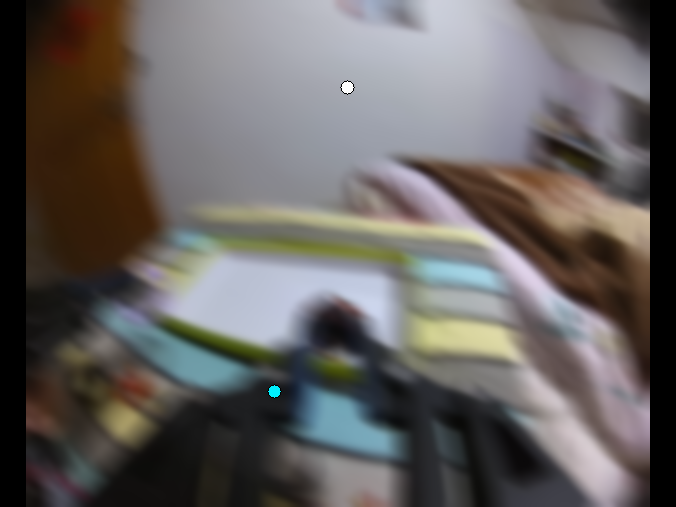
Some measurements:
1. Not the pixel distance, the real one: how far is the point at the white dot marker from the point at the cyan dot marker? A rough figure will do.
about 53 inches
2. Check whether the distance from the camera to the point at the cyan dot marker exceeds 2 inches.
yep
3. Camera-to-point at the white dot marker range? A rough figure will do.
about 42 inches
